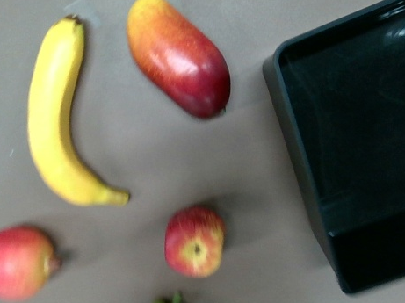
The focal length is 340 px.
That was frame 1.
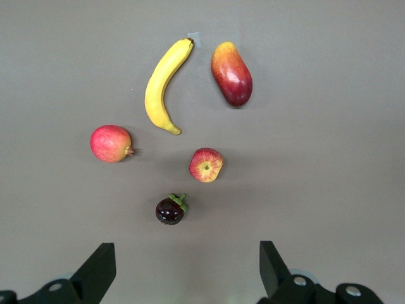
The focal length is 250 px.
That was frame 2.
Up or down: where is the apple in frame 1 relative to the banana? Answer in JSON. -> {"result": "down"}
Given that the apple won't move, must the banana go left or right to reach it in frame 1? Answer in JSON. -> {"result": "right"}
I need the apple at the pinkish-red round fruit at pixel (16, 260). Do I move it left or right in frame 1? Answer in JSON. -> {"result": "left"}
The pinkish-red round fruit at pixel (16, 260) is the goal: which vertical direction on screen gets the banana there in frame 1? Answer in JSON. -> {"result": "down"}
